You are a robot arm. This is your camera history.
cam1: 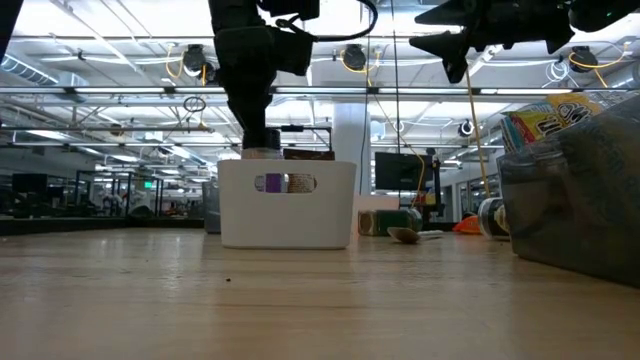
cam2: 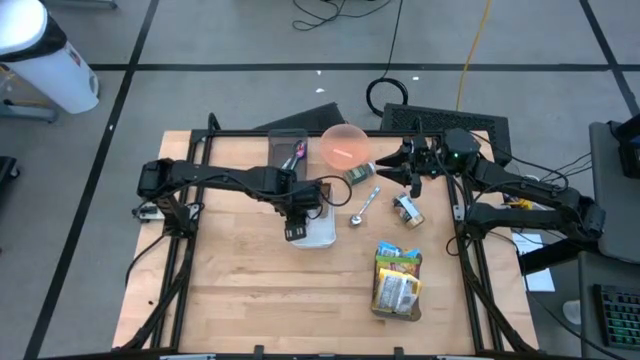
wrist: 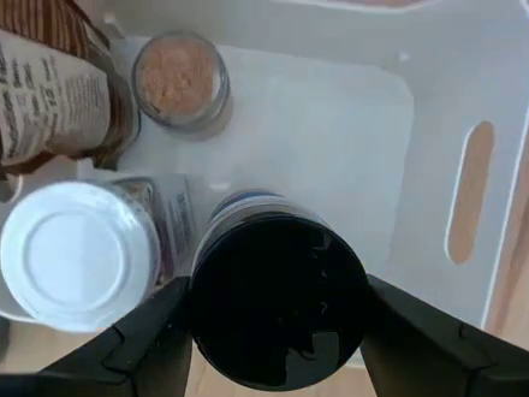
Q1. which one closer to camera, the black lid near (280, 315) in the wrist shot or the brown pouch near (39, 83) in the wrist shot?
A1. the black lid

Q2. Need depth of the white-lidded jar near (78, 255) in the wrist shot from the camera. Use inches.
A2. 4.3 in

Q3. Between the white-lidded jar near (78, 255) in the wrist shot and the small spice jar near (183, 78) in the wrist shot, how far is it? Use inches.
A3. 3.2 in

